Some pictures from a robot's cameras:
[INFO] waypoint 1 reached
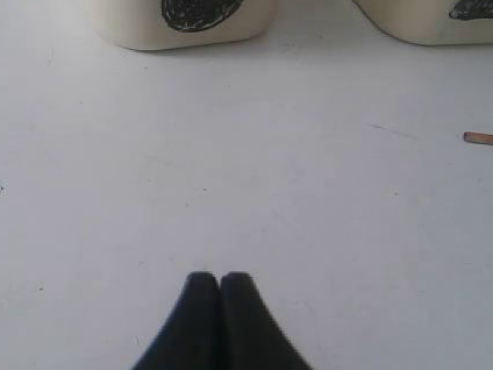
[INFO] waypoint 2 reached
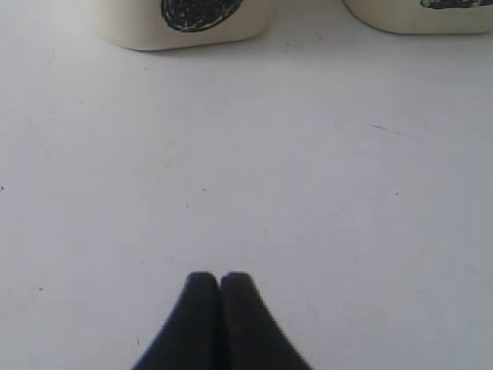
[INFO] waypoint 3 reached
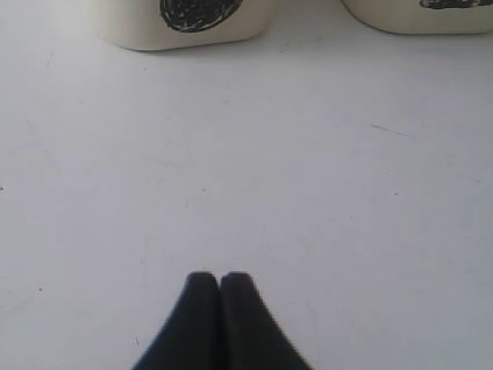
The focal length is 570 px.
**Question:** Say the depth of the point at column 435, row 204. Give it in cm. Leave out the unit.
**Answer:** 39.2

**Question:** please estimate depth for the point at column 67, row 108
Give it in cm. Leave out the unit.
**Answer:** 40.1

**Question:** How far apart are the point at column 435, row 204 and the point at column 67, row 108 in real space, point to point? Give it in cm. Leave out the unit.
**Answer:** 26.2

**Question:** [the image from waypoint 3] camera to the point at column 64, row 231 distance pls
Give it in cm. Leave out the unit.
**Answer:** 31.9

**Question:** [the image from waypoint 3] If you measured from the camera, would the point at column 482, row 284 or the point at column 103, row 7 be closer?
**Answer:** point at column 482, row 284

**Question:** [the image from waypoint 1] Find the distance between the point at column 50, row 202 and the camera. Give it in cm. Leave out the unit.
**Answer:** 33.7

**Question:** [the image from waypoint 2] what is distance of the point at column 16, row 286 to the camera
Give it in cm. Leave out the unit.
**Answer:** 28.5

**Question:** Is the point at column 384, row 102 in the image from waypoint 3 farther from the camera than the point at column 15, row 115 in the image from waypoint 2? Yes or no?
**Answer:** yes

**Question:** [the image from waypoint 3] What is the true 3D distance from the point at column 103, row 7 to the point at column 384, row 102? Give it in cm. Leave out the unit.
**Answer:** 23.9

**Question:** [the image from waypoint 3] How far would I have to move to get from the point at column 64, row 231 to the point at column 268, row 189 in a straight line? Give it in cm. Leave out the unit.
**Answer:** 13.2

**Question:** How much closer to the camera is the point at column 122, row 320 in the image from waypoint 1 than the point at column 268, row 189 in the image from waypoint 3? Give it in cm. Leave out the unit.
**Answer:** 9.1

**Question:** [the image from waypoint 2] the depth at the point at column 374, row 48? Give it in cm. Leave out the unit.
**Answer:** 53.7

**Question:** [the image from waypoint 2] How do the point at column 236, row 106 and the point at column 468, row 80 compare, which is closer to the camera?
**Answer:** point at column 236, row 106

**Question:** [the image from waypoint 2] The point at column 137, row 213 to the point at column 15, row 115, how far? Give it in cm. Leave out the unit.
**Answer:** 12.4

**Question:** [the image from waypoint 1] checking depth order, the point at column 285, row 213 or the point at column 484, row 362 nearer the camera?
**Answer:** point at column 484, row 362

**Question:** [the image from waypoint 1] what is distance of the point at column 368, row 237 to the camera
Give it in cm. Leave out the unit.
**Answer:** 36.1

